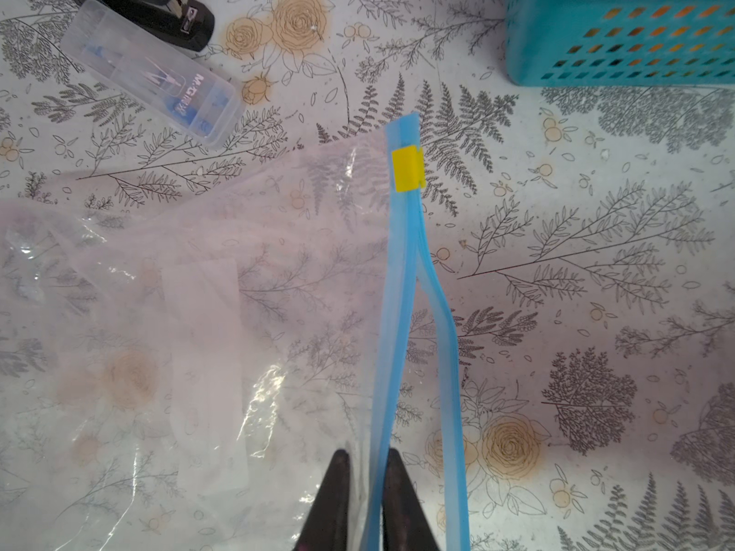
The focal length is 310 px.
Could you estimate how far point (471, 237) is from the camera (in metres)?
0.212

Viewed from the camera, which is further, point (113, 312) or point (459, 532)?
point (113, 312)

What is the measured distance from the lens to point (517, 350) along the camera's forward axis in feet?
0.670

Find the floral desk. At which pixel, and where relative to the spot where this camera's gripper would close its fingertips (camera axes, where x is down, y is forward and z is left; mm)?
(607, 286), offset (-48, 114, -162)

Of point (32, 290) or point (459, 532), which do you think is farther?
point (32, 290)

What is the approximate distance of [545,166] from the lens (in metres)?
0.215

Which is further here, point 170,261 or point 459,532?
point 170,261

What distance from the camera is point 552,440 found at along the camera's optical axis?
0.198m

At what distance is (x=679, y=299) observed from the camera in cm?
20.4

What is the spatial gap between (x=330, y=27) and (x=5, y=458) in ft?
1.205

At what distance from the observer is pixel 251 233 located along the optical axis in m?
0.218

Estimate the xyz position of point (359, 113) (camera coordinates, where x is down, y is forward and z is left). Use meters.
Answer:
(-0.107, 0.224, 0.006)

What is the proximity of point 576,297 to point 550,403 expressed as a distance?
0.223 feet

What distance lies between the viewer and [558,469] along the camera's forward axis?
196mm

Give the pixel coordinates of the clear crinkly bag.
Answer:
[178,286]

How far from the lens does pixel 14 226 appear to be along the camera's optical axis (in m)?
0.225

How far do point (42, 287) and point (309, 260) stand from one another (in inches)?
7.64

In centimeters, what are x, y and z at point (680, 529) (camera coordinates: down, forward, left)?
(15.1, 19.0, -20.0)

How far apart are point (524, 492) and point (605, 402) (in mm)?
76
